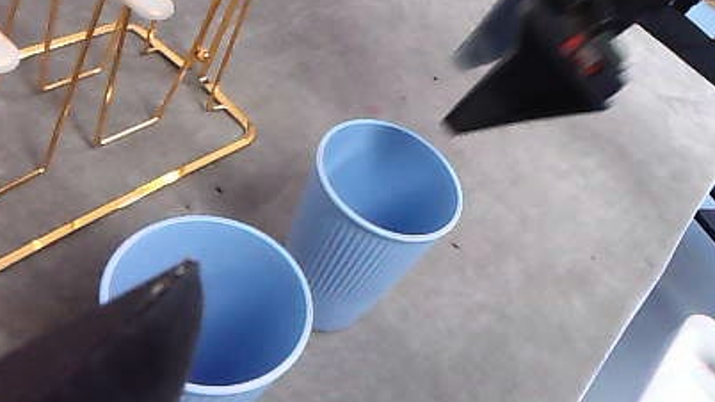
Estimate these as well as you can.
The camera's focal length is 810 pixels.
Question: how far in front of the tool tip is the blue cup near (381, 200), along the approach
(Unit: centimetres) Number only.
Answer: 31.3

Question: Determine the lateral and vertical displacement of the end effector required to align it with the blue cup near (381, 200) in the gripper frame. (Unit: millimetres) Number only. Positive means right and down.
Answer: -56, 138

